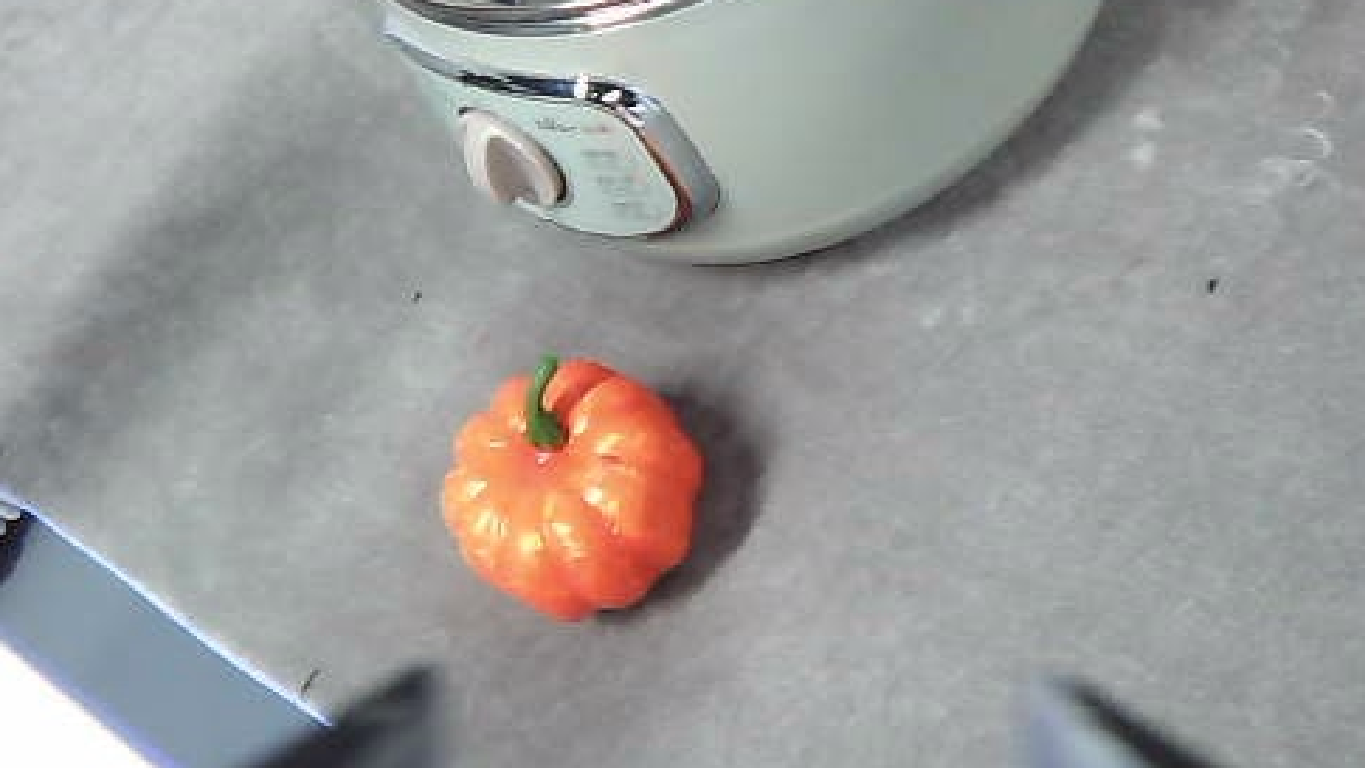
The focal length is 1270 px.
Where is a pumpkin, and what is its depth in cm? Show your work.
Position in the image: (569, 488)
Opposite edges: (486, 581), (665, 402)
Size in pixels = √((665 − 486)² + (581 − 402)²) = 253 px
Real size ≈ 7.8 cm
Distance = focal length × real size / size in pixels = 1270 × 7.8 / 253 = 39.2 cm
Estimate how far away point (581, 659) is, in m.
0.414
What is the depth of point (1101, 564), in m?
0.364
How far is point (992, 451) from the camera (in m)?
0.392
